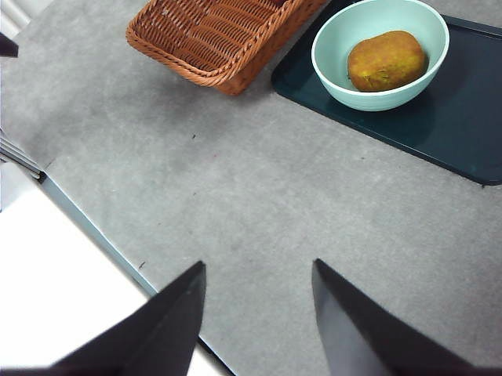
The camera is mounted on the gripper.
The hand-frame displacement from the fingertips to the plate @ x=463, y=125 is 0.189 meters right, 0.006 meters up and 0.220 meters forward.
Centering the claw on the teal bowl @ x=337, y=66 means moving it 0.085 meters right and 0.055 meters up.
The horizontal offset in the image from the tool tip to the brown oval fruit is 0.120 meters right.
